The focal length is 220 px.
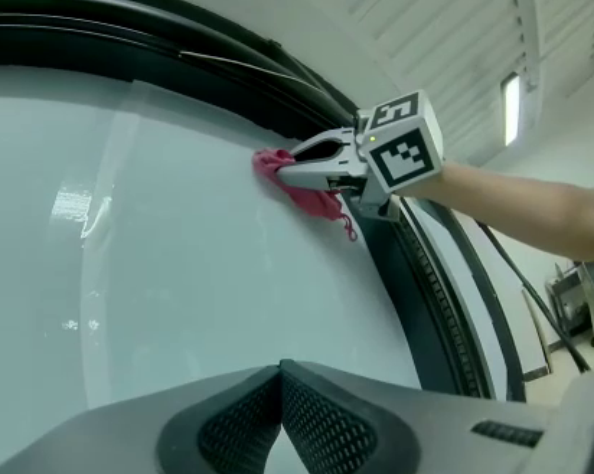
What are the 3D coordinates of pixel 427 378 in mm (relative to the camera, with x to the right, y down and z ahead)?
(217, 221, 283)

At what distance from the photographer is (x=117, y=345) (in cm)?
9.9

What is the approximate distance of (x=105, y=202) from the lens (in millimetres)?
143

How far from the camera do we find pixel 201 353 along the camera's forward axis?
0.132 m

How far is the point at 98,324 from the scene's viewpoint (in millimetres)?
98

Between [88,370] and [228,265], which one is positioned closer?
[88,370]

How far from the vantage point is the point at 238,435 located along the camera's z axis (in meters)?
0.058

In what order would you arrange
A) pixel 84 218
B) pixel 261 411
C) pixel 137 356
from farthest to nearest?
pixel 84 218 > pixel 137 356 > pixel 261 411

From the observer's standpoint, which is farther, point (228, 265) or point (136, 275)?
point (228, 265)

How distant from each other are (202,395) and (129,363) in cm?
8.1

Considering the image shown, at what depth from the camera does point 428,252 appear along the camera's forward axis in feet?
1.117

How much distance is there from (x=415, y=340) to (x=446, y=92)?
2.538m

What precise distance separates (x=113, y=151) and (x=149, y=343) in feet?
0.623

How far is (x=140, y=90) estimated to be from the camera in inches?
9.82

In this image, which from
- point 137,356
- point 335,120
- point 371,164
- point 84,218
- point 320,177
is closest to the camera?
point 137,356

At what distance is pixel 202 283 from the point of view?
0.164 m

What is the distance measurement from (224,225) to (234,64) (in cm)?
26.1

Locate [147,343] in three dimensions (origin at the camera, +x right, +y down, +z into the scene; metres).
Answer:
(-0.097, 0.069, 0.113)

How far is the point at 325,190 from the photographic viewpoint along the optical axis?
11.63 inches

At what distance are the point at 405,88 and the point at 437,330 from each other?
2108 mm

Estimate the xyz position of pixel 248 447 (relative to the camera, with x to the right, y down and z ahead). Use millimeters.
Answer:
(-18, 84, 62)

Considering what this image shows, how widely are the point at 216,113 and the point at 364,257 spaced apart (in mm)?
355

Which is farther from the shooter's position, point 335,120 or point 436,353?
point 335,120
